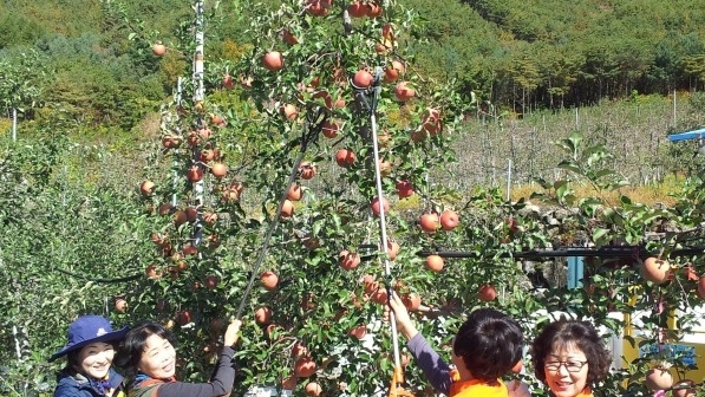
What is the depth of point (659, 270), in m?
2.42
